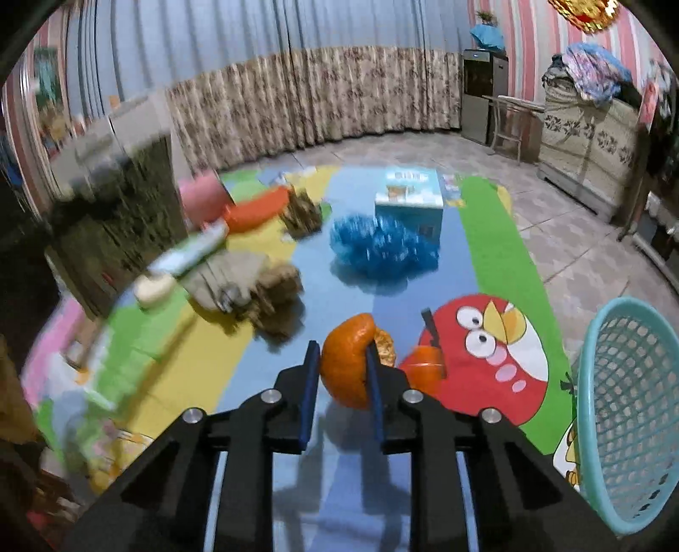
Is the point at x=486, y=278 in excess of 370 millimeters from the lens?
No
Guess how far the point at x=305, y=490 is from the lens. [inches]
That's 4.4 inches.
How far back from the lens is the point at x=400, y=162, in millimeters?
The camera is 1735 millimeters from the point at x=400, y=162.
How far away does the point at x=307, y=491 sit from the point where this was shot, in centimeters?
It's roughly 11.2 centimeters from the lens.
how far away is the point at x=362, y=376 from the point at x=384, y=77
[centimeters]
Around 266.7 centimeters, point to point.
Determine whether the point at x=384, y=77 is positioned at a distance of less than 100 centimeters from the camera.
No
